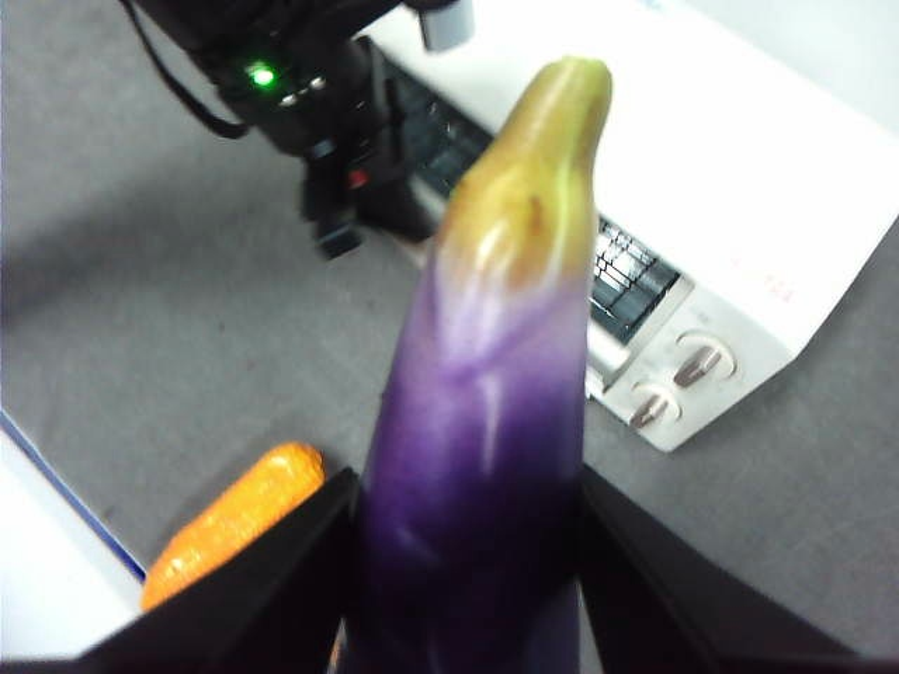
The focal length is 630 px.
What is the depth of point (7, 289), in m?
0.51
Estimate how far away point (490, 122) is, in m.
0.38
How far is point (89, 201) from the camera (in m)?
0.55
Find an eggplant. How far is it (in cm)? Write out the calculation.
Pixel: (492, 395)
Opposite edges: (394, 361), (585, 372)
Size in the image = sqrt((585 - 394)**2 + (372 - 361)**2) = 191 px
Actual size ~ 2.9 cm
Depth = focal length * actual size / size in the image = 630 * 2.9 / 191 = 9.6 cm
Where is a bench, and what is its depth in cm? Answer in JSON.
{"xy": [170, 281], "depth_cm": 52.6}
